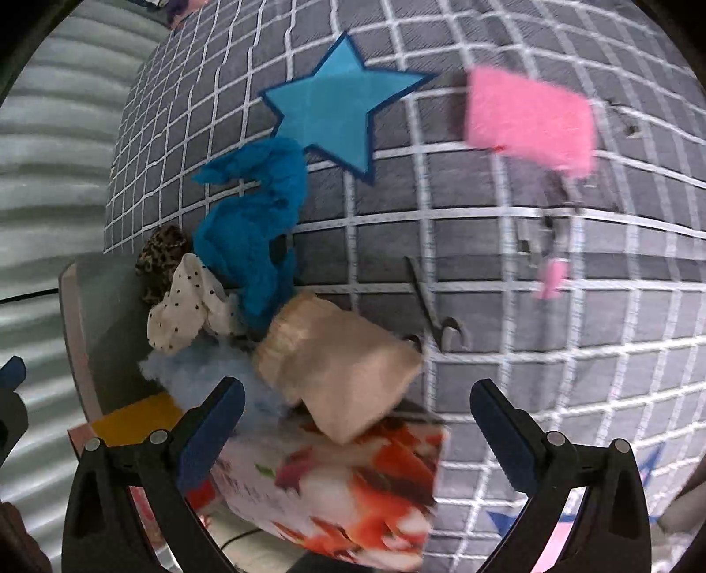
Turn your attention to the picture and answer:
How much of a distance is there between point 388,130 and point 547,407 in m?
0.188

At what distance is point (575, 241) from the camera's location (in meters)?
0.105

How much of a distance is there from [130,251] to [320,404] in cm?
32.8

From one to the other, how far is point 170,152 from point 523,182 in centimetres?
31.5

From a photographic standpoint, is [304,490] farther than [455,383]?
No

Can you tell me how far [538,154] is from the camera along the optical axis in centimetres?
9.3

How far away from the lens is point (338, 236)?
0.155 meters

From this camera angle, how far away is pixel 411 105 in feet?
0.417

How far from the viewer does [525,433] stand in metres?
0.066

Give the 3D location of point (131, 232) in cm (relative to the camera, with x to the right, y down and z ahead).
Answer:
(-28.6, -8.8, 25.2)

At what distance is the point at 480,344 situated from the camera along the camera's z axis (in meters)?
0.133

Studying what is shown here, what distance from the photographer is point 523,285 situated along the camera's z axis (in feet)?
0.396

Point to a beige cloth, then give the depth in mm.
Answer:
(339,366), 113 mm

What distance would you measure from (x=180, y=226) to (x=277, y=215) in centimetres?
14.4

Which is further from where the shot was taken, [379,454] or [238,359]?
[238,359]

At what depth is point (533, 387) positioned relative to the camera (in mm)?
124

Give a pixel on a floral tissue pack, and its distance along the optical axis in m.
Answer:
(344, 489), 0.104 m

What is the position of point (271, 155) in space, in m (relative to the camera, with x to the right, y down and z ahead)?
(-0.045, -0.078, 0.126)
